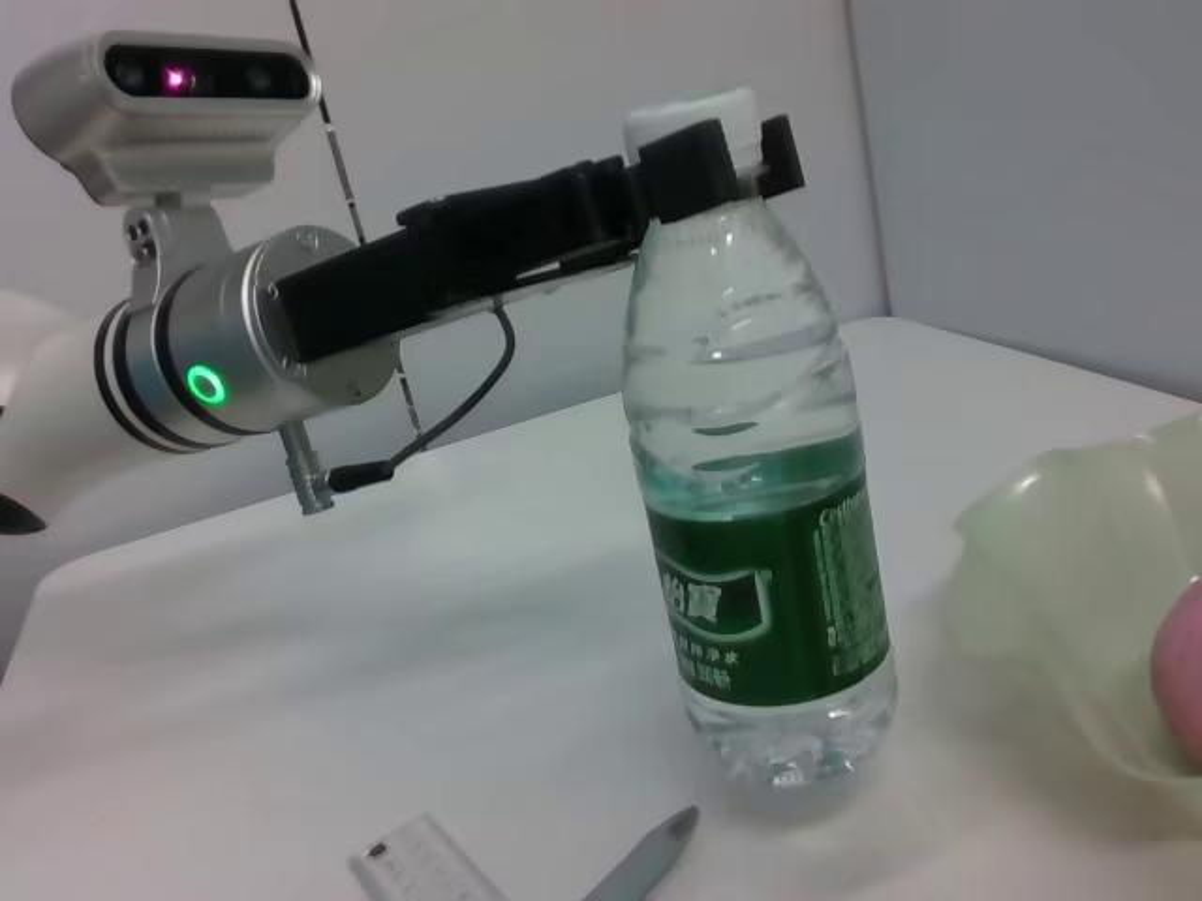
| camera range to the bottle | 0.276 metres |
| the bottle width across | 0.058 metres |
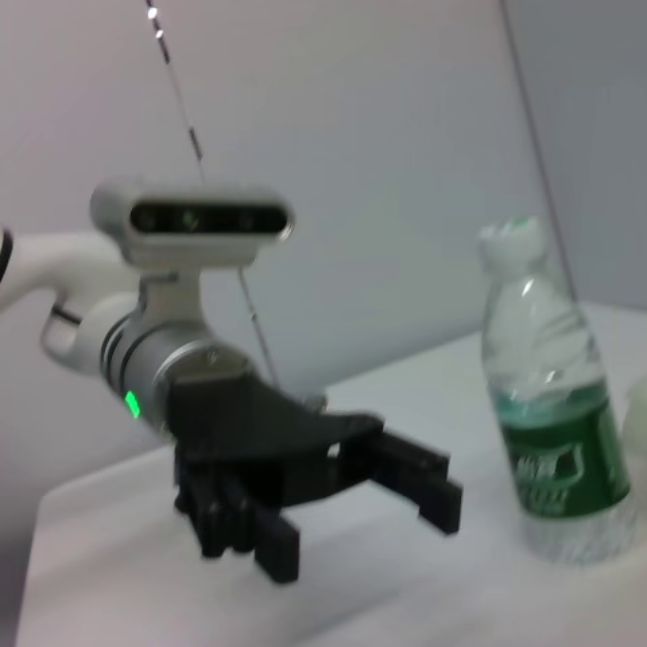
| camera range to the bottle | 0.396 metres |
